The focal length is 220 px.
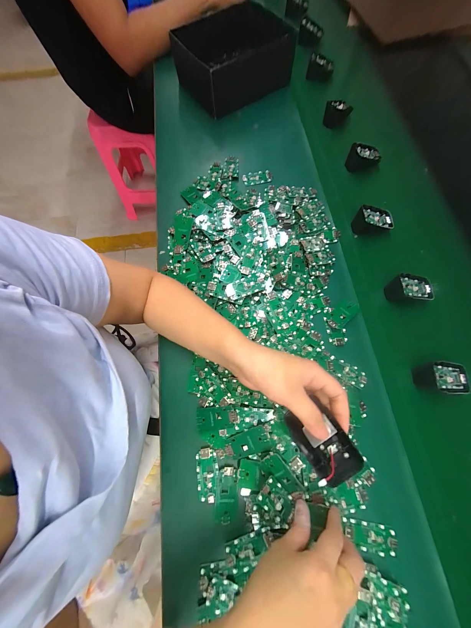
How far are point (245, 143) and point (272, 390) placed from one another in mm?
715

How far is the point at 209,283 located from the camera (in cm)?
35.8

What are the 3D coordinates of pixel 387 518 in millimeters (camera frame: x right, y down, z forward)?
(200, 270, 285)

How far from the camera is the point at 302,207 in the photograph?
0.42 meters

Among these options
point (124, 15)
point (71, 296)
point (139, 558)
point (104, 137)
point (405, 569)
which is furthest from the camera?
point (104, 137)

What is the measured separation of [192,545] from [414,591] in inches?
10.85

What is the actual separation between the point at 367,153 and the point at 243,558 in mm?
731

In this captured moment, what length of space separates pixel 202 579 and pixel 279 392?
0.907 ft

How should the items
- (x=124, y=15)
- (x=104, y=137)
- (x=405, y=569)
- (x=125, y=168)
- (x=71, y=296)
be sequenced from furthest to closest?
(x=125, y=168)
(x=104, y=137)
(x=124, y=15)
(x=405, y=569)
(x=71, y=296)

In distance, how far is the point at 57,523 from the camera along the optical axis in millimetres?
148

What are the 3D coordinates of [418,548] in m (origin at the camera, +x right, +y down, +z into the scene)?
(0.232, 0.298, 0.273)

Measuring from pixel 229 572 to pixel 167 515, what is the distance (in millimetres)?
100

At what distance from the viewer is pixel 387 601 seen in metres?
0.25

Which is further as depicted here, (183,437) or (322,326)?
(322,326)

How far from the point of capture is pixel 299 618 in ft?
0.60

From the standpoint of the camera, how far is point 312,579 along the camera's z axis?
0.19 metres

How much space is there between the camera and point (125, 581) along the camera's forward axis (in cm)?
36.7

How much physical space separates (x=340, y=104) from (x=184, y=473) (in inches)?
32.04

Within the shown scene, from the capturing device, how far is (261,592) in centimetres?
19.6

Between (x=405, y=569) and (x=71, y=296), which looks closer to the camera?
(x=71, y=296)

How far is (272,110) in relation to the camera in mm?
566

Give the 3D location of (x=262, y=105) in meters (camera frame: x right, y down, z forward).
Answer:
(0.071, -0.539, 0.557)

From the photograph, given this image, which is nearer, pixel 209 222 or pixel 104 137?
pixel 209 222
